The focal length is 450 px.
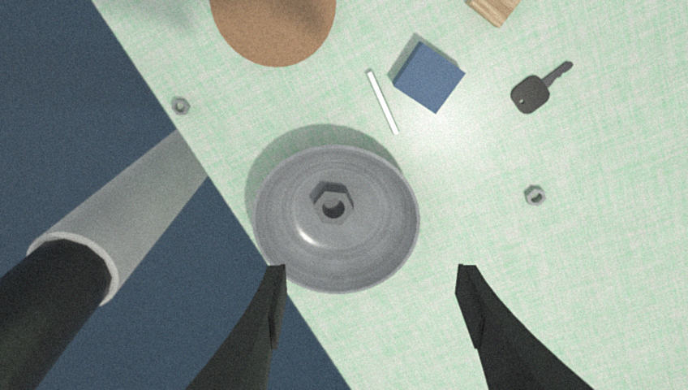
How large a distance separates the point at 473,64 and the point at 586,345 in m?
0.34

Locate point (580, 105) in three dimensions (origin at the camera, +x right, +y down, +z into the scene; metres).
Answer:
(0.203, -0.077, 0.383)

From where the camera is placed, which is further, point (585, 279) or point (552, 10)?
point (585, 279)

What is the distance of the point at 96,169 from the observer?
1302 millimetres

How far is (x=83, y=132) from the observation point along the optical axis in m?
1.26

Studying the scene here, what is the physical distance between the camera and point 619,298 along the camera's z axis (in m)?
0.47

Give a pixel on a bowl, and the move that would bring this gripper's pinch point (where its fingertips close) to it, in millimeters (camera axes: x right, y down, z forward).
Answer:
[335, 246], offset (-19, 18, 265)

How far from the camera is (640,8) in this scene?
35.1 centimetres

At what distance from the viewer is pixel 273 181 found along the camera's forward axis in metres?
0.39

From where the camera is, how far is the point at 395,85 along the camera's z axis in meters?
0.36

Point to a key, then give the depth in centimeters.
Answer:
[536, 89], 37.5 centimeters

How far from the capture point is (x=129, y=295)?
4.879ft

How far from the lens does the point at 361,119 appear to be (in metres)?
0.39

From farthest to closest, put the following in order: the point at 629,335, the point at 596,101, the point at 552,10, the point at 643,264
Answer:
1. the point at 629,335
2. the point at 643,264
3. the point at 596,101
4. the point at 552,10

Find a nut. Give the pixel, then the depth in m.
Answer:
(329, 214), 0.415 m

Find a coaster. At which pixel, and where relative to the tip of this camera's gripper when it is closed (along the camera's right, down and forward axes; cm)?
(274, 28), offset (-6.6, -16.6, 18.2)

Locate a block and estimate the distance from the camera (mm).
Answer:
(427, 77), 356 mm

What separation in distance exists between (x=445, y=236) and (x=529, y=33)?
194mm

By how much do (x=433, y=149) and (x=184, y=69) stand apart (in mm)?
226

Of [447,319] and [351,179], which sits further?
[447,319]

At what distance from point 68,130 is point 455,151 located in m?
1.23

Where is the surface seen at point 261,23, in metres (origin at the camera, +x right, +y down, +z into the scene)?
(-0.066, -0.136, 0.356)
